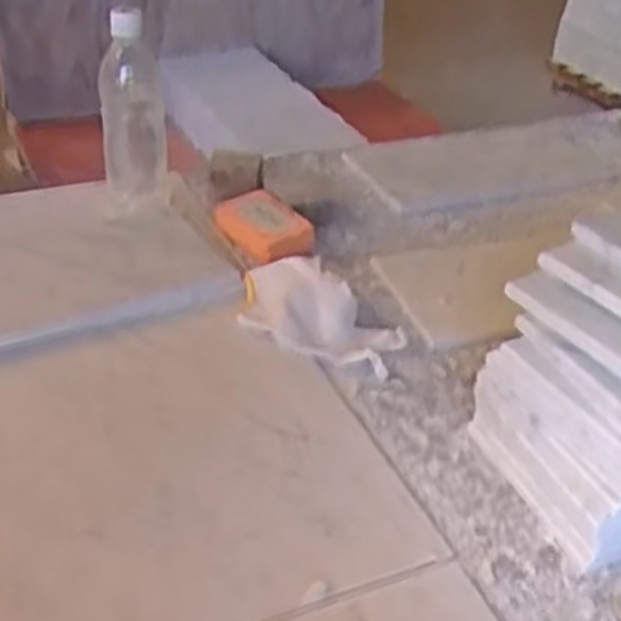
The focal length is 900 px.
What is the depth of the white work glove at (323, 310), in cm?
79.5
